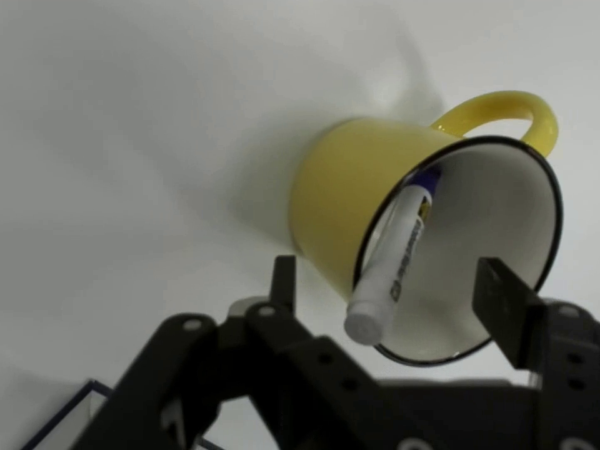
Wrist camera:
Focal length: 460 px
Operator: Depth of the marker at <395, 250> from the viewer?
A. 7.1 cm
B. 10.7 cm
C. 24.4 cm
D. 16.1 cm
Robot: D
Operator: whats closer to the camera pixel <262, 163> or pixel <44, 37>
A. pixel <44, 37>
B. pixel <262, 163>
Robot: A
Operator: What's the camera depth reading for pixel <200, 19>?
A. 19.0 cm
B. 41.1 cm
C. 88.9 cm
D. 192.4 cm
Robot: A
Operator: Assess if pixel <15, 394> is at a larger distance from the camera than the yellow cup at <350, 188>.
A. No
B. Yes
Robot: B
